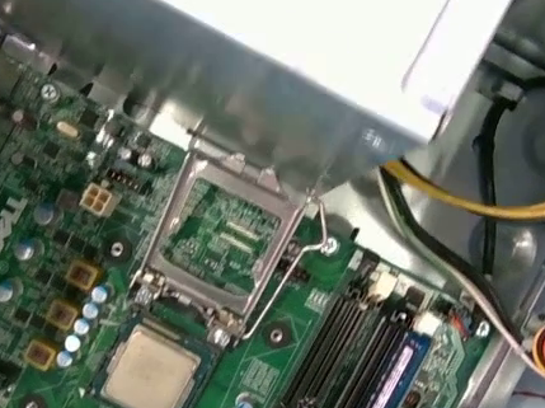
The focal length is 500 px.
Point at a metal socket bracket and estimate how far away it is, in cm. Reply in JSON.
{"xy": [228, 174], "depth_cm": 18.3}
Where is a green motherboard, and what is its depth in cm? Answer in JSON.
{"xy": [41, 365], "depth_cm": 20.1}
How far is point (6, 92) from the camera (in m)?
0.20
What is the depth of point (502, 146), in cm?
22.3
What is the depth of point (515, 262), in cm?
22.2
